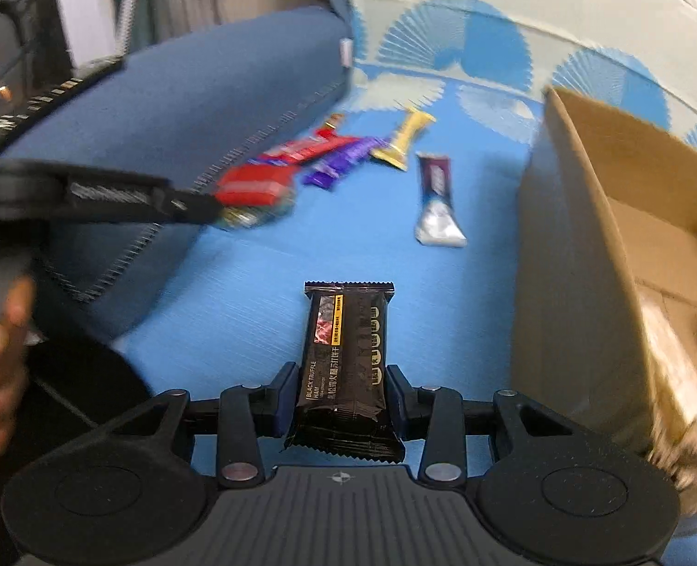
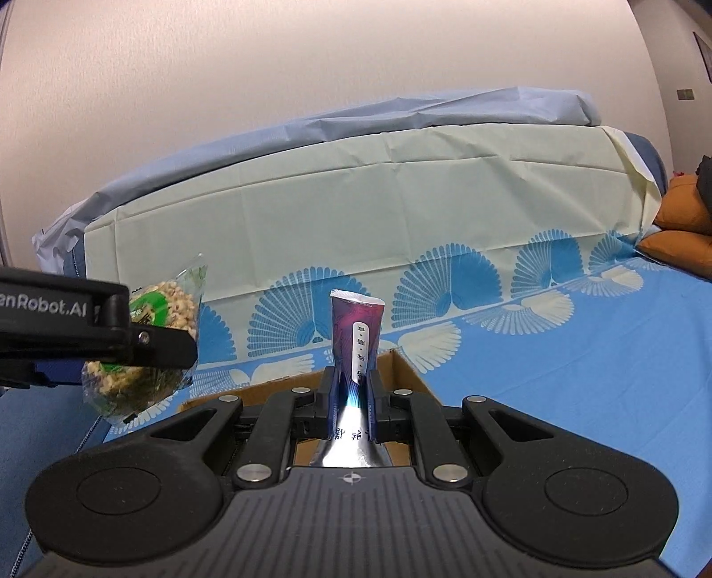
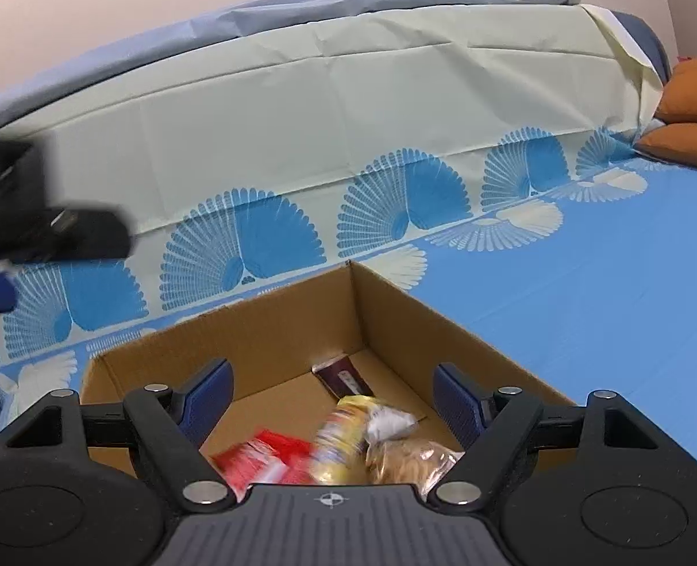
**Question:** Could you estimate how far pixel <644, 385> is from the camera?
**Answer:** around 32.4 cm

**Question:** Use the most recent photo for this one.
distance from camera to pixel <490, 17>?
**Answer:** around 76.1 cm

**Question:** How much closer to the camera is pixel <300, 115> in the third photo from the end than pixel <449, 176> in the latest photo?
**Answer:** 32.4 cm

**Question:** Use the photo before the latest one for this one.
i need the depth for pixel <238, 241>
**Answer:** around 63.0 cm

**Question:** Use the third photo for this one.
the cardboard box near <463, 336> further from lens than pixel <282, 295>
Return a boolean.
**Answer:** false

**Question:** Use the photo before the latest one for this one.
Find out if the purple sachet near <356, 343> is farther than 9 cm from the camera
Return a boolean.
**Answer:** true

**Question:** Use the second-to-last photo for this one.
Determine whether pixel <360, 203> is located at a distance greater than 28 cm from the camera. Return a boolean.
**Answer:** true

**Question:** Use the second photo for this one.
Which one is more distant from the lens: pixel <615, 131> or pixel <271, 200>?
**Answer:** pixel <615, 131>

